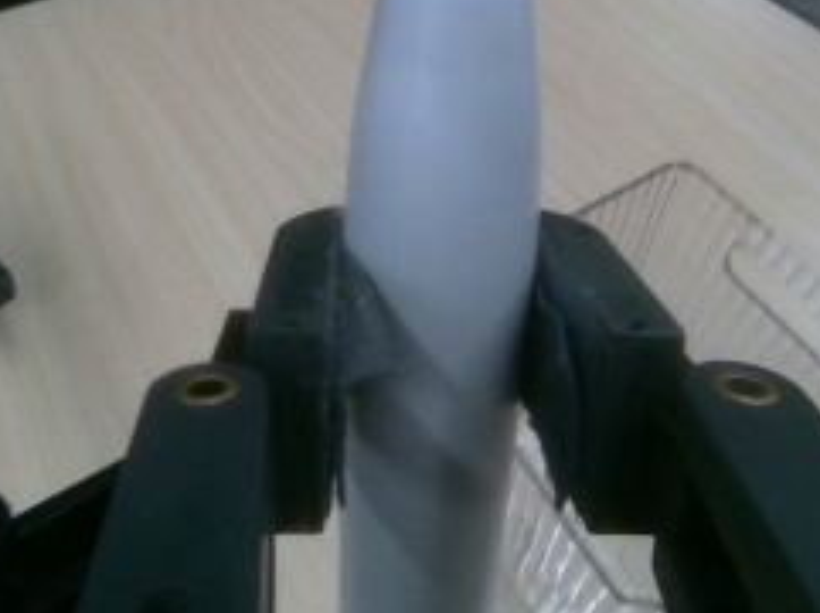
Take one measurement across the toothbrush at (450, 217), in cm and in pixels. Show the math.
True size ≈ 2.4 cm
Edge pixels: (345, 216), (539, 219)
Apparent size = sqrt((539 - 345)^2 + (219 - 216)^2) = 194 px
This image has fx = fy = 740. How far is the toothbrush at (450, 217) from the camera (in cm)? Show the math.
Depth = focal length * true size / apparent size = 740 * 2.4 / 194 = 9.2 cm
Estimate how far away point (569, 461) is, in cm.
8.0
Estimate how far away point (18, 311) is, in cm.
33.1
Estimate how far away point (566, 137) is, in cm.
40.9
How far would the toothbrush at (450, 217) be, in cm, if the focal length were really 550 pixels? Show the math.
Depth = focal length * true size / apparent size = 550 * 2.4 / 194 = 6.8 cm
